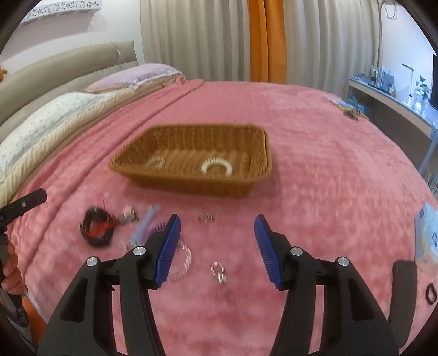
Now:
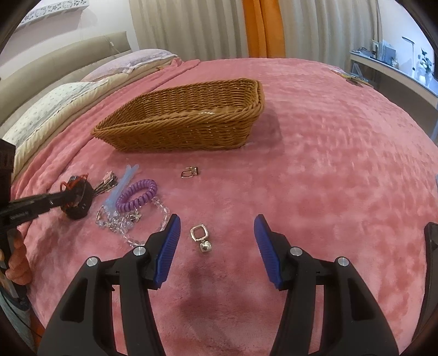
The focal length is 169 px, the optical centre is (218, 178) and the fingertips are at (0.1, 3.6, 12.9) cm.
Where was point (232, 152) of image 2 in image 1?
[240, 201]
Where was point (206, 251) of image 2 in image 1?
[222, 282]
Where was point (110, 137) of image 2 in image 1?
[130, 174]
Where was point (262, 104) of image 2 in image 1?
[269, 169]
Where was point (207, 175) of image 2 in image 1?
[221, 221]
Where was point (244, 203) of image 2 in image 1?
[250, 247]
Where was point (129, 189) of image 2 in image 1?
[153, 228]
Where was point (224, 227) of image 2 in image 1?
[236, 265]
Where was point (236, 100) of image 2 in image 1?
[243, 145]
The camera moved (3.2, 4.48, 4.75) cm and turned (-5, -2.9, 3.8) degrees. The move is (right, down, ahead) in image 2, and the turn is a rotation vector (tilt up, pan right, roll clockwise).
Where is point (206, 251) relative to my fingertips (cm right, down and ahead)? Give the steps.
Match in image 1: (222, 282)
Lens distortion: too large to triangulate
Estimated depth ≈ 13.0 cm
Right of the camera ≈ -1.0 cm
Down from the camera ≈ 6.0 cm
From the fingertips = (right, down, depth) − fingertips = (-1.0, 6.0, 13.0) − (0.1, 3.6, 12.9) = (-1.1, 2.4, 0.1) cm
Between the fingers? no
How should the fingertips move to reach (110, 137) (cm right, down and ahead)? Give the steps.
Match in image 1: (130, 174)
Lens distortion: too large to triangulate
Estimated depth ≈ 22.0 cm
Right of the camera ≈ -16.9 cm
Down from the camera ≈ -6.4 cm
From the fingertips = (right, down, depth) − fingertips = (-16.9, -6.4, 22.0) − (0.1, 3.6, 12.9) = (-17.0, -10.0, 9.1) cm
Between the fingers? no
